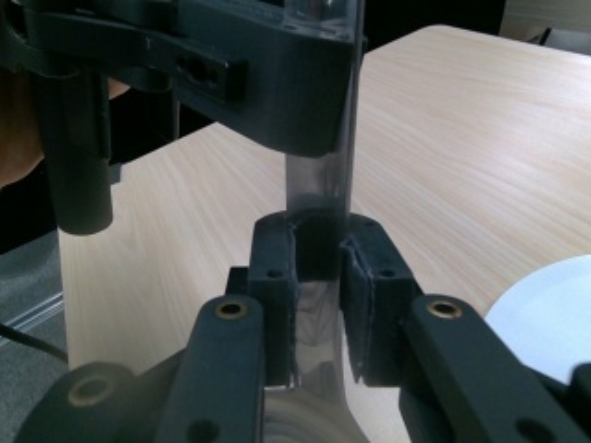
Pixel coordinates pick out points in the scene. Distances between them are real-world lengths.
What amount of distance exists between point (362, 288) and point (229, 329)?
0.030m

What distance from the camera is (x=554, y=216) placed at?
301 mm

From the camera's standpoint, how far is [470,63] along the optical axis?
0.507m

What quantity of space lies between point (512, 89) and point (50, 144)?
453mm

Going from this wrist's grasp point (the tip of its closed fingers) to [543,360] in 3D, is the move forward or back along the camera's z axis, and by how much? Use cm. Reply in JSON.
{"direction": "forward", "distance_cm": 10.5}

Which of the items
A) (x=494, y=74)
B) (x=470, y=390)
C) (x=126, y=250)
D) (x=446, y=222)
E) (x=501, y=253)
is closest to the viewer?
(x=470, y=390)

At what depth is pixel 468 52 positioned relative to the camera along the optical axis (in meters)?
0.530

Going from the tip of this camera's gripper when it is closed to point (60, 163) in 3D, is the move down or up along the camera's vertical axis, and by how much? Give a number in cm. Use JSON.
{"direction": "up", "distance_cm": 3.2}

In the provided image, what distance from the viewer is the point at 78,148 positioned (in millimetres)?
167

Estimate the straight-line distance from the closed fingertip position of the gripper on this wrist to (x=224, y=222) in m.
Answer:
0.273

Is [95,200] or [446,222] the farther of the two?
[446,222]

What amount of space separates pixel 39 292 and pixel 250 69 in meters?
1.558

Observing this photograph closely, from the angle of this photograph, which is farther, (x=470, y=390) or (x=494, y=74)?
(x=494, y=74)

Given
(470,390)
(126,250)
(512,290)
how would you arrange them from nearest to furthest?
(470,390) < (512,290) < (126,250)

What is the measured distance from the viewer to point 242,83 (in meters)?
0.066

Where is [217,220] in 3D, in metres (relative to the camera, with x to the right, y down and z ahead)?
(-0.075, -0.001, 0.381)

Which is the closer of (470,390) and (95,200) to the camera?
(470,390)

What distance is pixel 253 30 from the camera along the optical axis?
61mm

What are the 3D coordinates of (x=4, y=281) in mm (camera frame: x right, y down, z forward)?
(-1059, 219, 1410)

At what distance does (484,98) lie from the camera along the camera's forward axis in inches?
17.36

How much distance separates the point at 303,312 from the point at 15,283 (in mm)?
1646

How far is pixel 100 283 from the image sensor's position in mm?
350

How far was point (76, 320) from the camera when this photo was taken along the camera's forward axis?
32.2cm

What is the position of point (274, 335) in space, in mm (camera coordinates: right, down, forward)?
(-4, 22, 78)

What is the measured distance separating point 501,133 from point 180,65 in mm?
375

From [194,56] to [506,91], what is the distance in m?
0.448

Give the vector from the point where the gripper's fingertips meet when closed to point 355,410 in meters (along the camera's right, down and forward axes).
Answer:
(0.029, 0.101, 0.116)
